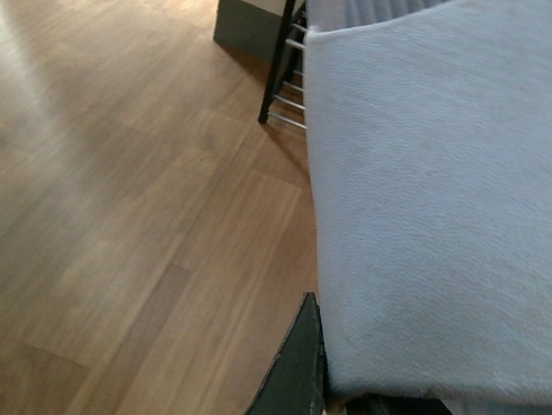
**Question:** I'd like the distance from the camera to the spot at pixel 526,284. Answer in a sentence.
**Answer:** The z-distance from the camera to the spot at pixel 526,284 is 60 mm.

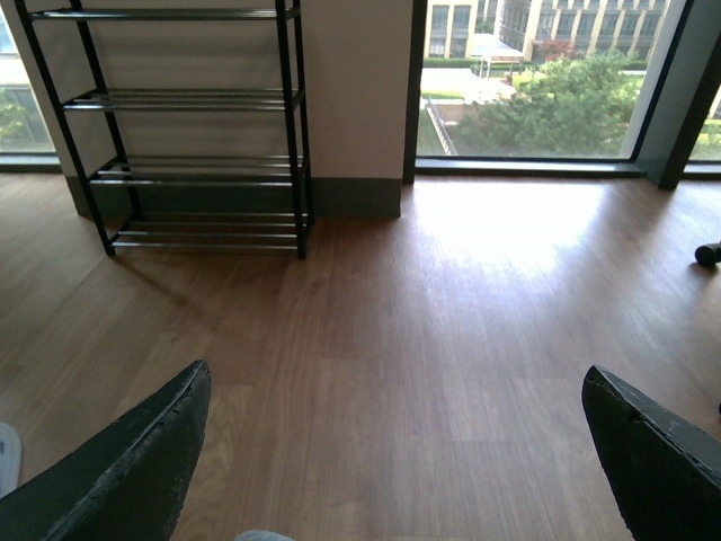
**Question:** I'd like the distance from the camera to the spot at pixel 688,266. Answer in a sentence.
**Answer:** The z-distance from the camera to the spot at pixel 688,266 is 1077 mm.

